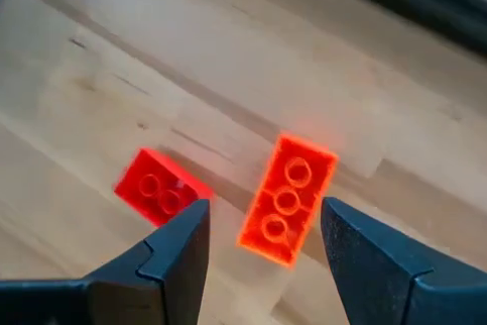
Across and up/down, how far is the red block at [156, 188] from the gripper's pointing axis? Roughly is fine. left by 6 cm; down by 3 cm
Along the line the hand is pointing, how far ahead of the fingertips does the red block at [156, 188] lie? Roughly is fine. 7 cm
